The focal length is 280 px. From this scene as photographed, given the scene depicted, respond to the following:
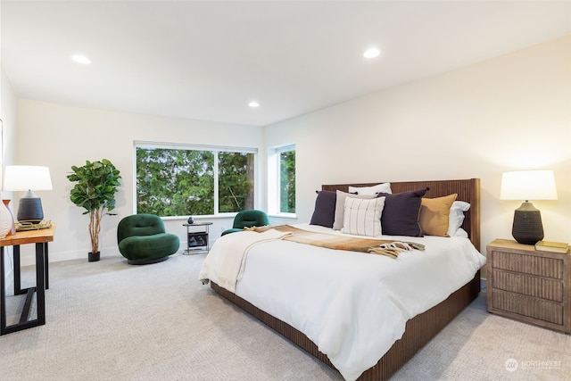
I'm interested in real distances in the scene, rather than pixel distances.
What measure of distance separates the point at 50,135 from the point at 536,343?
20.4 ft

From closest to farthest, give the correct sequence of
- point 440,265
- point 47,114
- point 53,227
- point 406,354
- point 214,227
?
point 406,354, point 440,265, point 53,227, point 47,114, point 214,227

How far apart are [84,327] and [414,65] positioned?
13.0ft

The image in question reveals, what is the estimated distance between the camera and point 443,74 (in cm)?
320

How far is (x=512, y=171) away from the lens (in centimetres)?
264

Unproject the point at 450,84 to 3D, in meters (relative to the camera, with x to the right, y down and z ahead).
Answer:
(1.87, -1.21, 3.16)

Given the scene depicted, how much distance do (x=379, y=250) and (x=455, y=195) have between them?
145 centimetres

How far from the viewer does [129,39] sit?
248cm

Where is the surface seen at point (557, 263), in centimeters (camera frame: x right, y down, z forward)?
(211, 57, 216)

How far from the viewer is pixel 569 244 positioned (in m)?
2.47

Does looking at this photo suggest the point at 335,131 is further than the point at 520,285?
Yes

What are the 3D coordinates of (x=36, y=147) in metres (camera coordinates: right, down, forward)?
(-3.78, -0.65, 4.21)

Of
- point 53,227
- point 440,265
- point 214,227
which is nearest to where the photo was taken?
point 440,265

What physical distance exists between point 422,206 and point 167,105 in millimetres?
3982

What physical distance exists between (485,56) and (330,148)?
2.27 meters

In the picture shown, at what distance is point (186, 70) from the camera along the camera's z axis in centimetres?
313

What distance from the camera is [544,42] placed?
2562 millimetres

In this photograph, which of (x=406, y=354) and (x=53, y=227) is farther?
(x=53, y=227)

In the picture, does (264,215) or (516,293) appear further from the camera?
(264,215)

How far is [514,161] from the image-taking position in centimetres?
274

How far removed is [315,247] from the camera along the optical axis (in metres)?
2.23

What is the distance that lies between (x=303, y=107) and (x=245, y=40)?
2.20 meters

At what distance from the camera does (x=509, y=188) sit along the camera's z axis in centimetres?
246
